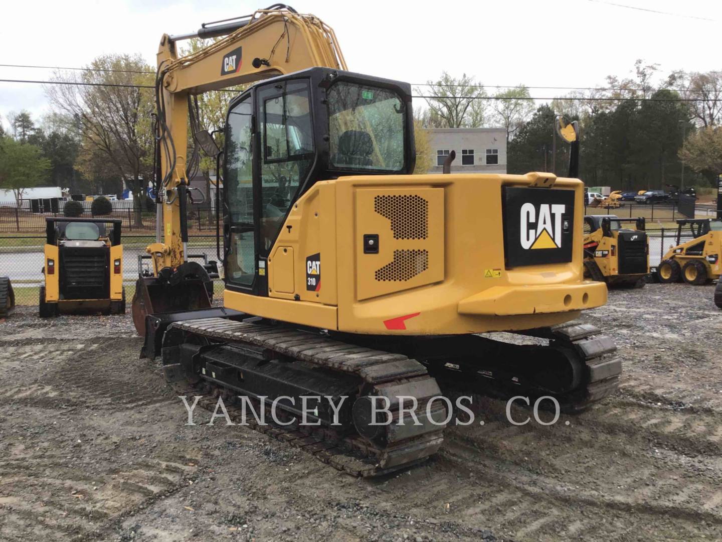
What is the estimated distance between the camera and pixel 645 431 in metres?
5.27

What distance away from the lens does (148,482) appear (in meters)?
4.37

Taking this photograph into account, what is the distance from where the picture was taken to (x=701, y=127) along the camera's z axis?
62844 mm

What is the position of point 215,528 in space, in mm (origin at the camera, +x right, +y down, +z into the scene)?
(-861, 1524, 3727)

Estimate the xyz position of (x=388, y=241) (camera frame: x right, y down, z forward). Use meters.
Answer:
(0.19, -0.21, 4.40)

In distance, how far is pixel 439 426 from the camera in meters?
4.24

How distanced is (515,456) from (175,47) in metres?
6.69

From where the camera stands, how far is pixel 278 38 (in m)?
6.36

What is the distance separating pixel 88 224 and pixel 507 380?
844cm

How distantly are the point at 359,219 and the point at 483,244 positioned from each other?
869mm

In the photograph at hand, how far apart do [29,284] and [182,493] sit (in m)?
13.4

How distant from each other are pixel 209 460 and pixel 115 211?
115 feet

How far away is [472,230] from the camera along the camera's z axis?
4277 mm

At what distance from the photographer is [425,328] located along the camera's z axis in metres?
4.30

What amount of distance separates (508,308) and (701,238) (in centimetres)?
1346

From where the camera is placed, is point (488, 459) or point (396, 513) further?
point (488, 459)

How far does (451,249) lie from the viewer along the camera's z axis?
4324 mm

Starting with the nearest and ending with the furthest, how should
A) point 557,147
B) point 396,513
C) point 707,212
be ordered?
point 396,513
point 707,212
point 557,147

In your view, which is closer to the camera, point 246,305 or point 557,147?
point 246,305

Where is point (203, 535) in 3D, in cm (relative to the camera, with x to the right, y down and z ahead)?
(-91, 153, 364)

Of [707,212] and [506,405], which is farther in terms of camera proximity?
[707,212]

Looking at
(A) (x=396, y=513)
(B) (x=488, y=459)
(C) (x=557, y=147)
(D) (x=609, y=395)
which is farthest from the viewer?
(C) (x=557, y=147)

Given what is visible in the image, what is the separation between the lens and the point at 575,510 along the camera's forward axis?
12.9ft
